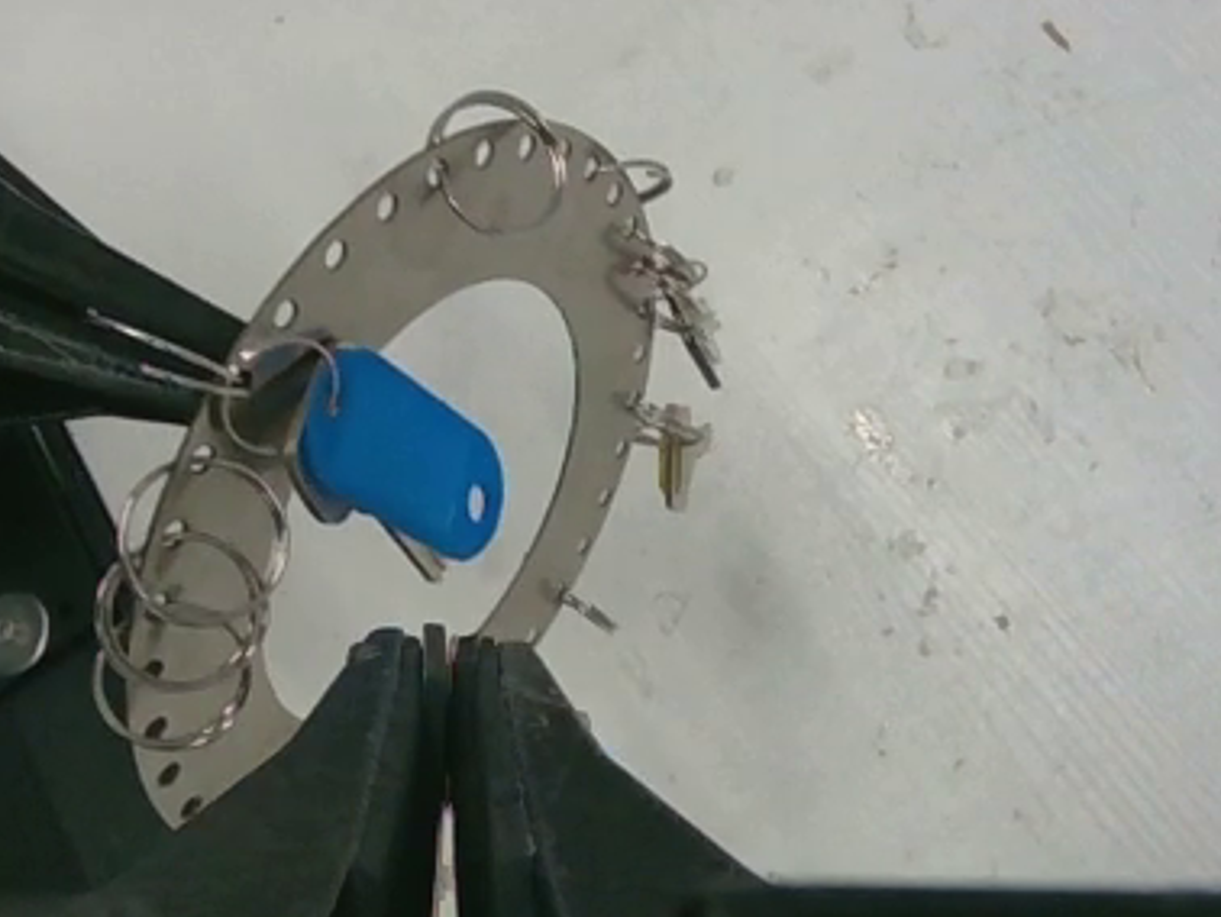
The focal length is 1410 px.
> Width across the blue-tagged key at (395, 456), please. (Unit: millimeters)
20 mm
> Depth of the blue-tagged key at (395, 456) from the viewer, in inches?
8.2 in
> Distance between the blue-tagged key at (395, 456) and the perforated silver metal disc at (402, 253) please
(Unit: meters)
0.030 m
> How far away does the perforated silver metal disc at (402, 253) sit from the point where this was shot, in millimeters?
206 mm
